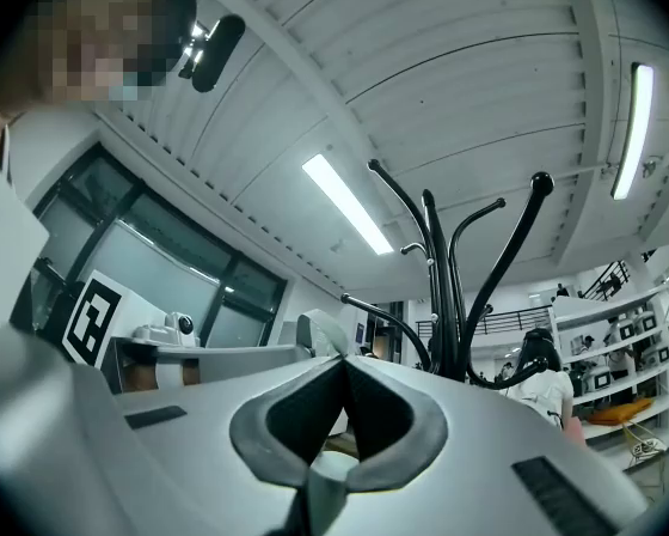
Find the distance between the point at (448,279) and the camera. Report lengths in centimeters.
It's about 24.0 centimeters away.
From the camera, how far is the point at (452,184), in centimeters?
Estimated at 133.4 centimeters.
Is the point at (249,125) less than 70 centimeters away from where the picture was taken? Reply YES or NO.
NO
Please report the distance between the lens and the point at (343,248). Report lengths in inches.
Close to 73.5 inches.
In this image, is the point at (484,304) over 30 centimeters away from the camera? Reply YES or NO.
NO
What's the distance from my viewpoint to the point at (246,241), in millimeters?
It's about 2339 millimeters away.
